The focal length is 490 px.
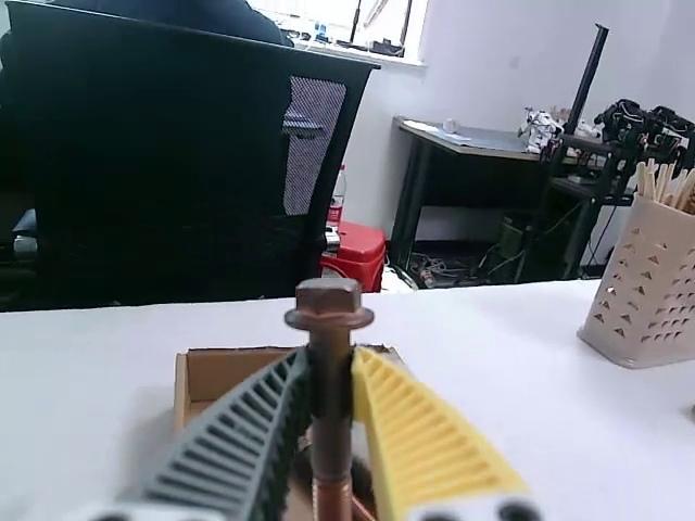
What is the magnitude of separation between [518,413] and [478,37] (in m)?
2.298

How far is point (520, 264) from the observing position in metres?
2.163

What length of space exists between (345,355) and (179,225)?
68.0cm

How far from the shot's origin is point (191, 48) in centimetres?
64.0

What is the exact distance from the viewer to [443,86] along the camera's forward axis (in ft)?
7.693

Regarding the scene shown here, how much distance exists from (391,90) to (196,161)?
1750mm

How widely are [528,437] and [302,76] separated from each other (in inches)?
22.69

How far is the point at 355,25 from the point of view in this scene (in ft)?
7.188

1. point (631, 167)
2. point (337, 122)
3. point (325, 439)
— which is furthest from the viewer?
point (631, 167)

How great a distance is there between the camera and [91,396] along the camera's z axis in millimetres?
337

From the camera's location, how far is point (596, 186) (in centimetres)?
183.7

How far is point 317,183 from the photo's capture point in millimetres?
829

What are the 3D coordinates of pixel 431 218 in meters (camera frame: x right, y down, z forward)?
(0.410, -0.212, 2.416)

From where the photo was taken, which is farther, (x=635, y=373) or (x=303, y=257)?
(x=303, y=257)

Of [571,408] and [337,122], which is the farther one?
[337,122]

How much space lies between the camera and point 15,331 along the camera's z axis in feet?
1.275

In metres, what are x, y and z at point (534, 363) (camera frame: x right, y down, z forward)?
(0.175, 0.095, 0.462)

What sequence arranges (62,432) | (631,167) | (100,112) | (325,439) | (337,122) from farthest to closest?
(631,167), (337,122), (100,112), (62,432), (325,439)

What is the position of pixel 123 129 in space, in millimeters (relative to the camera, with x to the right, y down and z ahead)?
(-299, -175, 653)

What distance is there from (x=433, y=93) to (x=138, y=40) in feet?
6.332

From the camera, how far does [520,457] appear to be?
0.344 metres

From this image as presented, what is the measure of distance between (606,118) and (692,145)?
0.307m

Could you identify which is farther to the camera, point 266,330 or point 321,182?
point 321,182
